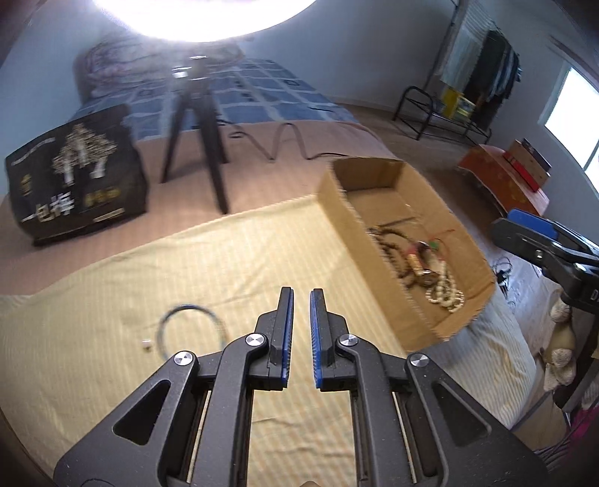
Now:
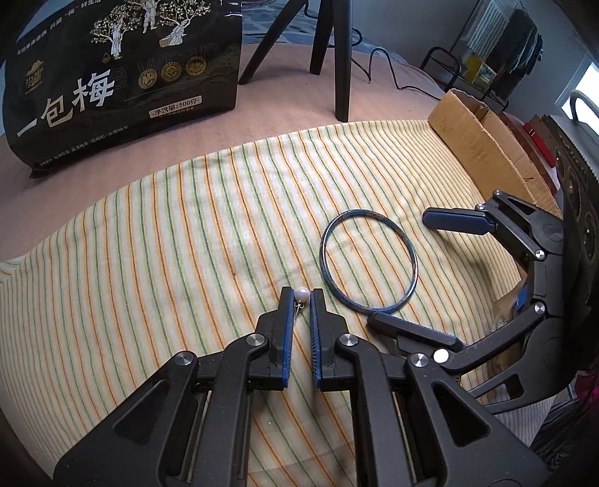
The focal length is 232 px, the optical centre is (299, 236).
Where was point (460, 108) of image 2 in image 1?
[332, 182]
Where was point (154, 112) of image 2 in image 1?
[97, 219]
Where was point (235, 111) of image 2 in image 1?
[146, 214]
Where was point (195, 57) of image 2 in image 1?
[111, 186]
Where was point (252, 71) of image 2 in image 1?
[166, 172]
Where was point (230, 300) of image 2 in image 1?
[119, 336]
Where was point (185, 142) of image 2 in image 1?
[114, 240]
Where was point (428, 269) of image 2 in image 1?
hidden
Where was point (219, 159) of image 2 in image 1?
[126, 256]
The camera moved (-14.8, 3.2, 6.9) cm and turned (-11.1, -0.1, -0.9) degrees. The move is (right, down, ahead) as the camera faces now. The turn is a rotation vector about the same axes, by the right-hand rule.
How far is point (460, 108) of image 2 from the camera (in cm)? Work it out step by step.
Same point in image 1: (332, 182)
Lens distortion: too large to triangulate
Estimated depth ≈ 19.2 cm
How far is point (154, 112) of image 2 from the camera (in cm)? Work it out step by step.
Same point in image 1: (97, 219)
Lens distortion: too large to triangulate
Estimated depth ≈ 14.0 cm
